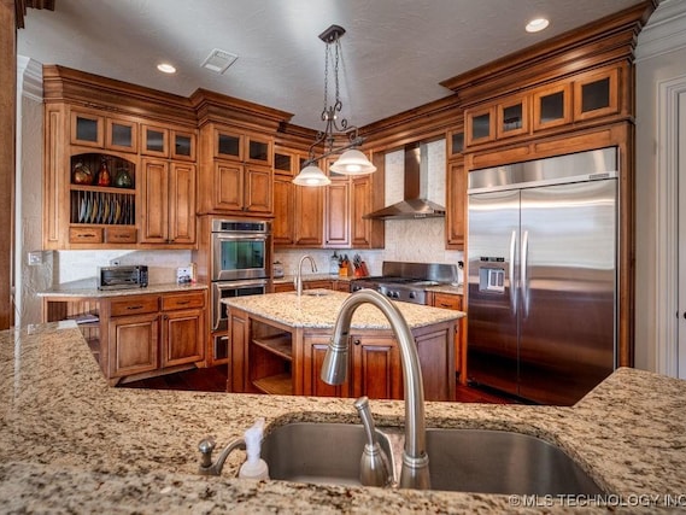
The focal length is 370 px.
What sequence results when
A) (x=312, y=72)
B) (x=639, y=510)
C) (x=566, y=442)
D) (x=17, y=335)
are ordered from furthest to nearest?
(x=312, y=72) > (x=17, y=335) > (x=566, y=442) > (x=639, y=510)

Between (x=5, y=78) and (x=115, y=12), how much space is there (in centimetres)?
107

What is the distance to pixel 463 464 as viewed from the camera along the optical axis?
84cm

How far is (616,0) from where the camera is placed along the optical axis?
218 cm

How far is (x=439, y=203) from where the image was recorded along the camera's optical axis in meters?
4.28

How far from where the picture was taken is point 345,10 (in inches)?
88.4

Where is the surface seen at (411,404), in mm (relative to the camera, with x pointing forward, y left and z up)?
(611, -115, -246)

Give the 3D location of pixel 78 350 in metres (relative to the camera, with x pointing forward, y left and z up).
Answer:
(1.24, 0.89, -0.31)

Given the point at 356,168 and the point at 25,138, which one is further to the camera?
the point at 25,138

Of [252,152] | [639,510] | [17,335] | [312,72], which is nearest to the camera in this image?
[639,510]

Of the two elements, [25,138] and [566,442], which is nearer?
[566,442]

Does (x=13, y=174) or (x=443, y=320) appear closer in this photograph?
(x=13, y=174)

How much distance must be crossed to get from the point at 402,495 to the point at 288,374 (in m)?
2.37

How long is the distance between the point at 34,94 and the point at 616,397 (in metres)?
4.35

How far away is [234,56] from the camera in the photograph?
110 inches

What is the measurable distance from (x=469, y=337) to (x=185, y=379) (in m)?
2.69

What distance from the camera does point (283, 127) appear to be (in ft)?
14.5

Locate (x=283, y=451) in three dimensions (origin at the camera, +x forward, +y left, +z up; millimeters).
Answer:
(842, 136, -447)

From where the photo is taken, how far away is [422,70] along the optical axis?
3065mm

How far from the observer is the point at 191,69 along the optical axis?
3046 millimetres

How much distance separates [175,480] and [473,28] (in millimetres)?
2921

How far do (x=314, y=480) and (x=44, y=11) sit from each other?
3.12 metres

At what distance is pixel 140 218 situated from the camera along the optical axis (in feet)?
11.8
